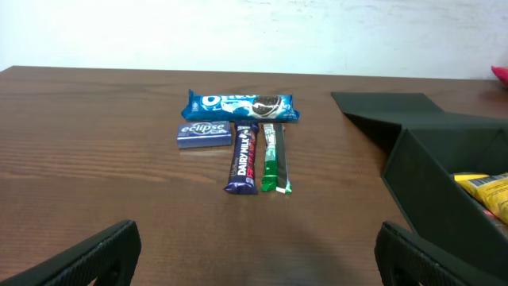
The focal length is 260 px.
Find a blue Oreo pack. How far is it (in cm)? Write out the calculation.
Position in the image: (258, 108)
Endpoints: (188, 105), (295, 109)
Apparent size = √((295 - 188)² + (109 - 105)²) = 107 px
Actual size ≈ 17.5 cm
Distance = focal length · actual size / apparent size = 260 · 17.5 / 107 = 42.5 cm
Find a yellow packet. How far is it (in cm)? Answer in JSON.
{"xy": [486, 187], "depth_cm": 29.9}
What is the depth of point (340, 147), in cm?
39.7
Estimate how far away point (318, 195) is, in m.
0.320
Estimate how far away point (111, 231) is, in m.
0.081
